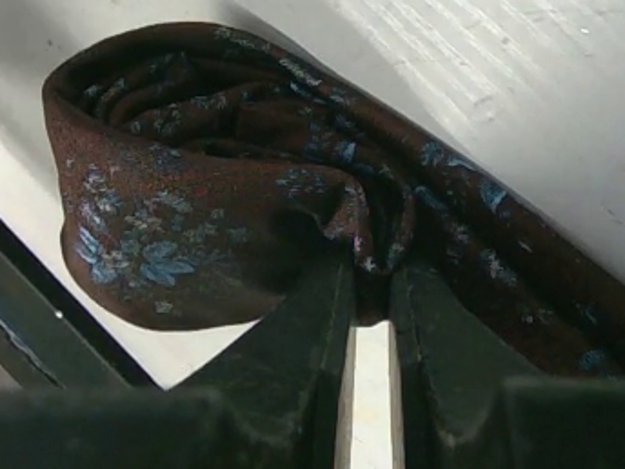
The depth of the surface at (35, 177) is 26.3 centimetres.
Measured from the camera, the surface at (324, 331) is 9.9 centimetres away.
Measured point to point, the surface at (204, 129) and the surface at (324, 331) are 5.3 centimetres apart.
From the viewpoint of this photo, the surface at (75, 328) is 33.4 centimetres away.
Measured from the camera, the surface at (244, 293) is 14.2 centimetres away.
